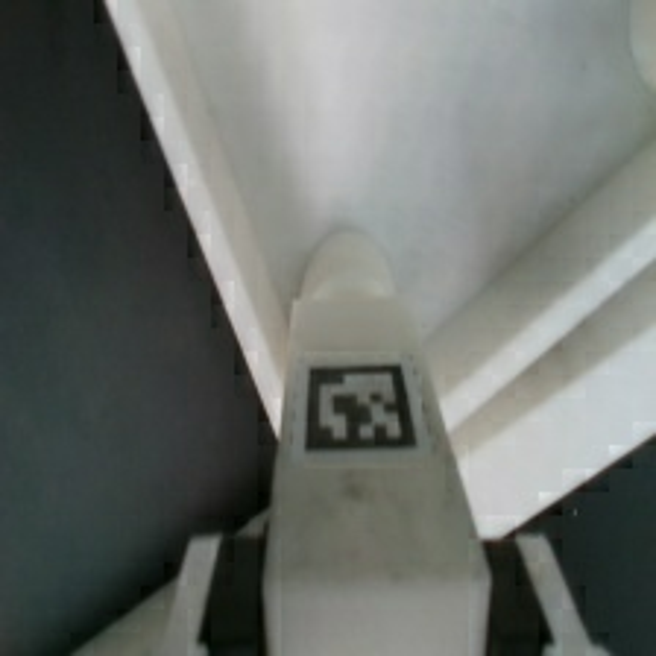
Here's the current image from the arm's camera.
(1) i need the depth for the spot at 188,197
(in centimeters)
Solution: around 11.7 cm
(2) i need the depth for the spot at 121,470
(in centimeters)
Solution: around 17.1 cm
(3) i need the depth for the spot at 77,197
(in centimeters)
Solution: around 15.0 cm
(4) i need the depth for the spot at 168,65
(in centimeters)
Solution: around 11.6 cm
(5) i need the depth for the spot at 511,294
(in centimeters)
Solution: around 14.2 cm
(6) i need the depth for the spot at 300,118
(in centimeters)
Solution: around 14.3 cm
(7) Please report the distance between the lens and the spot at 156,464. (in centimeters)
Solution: around 17.1 cm
